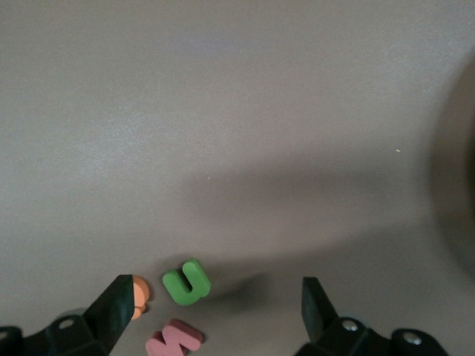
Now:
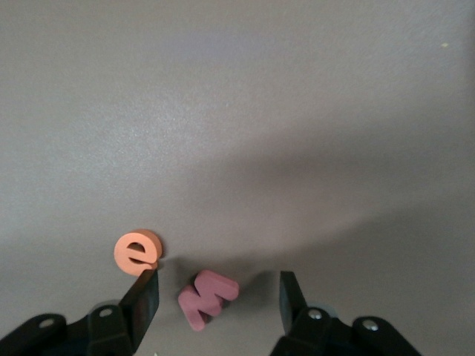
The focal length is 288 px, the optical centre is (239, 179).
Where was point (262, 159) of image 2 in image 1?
[234, 227]
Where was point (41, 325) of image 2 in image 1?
on the gripper
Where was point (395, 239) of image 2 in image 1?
[343, 309]
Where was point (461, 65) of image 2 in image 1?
[409, 168]
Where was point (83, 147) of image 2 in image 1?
[75, 197]
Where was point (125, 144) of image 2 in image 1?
[113, 200]
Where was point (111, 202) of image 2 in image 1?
[94, 250]
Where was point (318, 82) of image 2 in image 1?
[290, 168]
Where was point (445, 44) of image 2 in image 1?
[398, 150]
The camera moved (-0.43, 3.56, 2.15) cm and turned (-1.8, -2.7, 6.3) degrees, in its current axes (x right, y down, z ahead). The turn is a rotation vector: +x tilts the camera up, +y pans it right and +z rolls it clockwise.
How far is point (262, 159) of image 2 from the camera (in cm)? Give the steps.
Same point in image 1: (234, 227)
Lens distortion: small
Corrected for the turn = (234, 227) rotated by (1.8, 2.7, -6.3) degrees = (252, 217)
Parallax in y = 217 - 159 = 58 px
Pixels from centre = 217 - 179 = 38 px
Depth = (focal length * move down - pixels from centre * move ahead) / parallax = (288 * 3.56 - 38 * 2.15) / 58 = (1025.28 - 81.7) / 58 = 943.58 / 58 = 16.3 cm
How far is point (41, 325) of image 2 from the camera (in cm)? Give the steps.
Same point in image 1: it moves with the camera, so can't triangulate
Estimated depth ~ 10.1 cm
